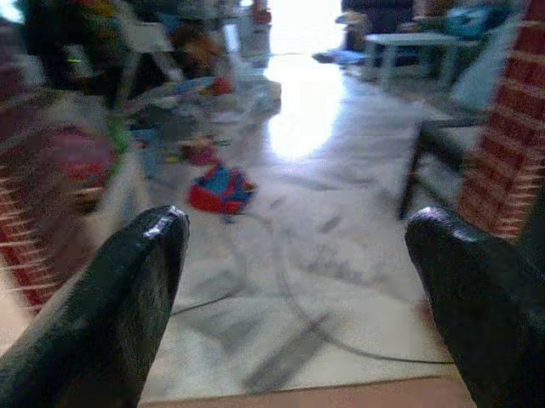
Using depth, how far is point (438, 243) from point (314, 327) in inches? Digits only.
36.4
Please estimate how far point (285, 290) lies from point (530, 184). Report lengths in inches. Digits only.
26.8
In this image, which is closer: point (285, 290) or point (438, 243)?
point (438, 243)
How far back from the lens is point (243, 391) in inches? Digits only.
32.0
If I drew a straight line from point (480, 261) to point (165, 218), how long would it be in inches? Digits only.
2.8
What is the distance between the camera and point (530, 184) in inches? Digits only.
23.2
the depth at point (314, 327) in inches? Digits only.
37.0
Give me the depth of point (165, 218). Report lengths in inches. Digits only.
3.3
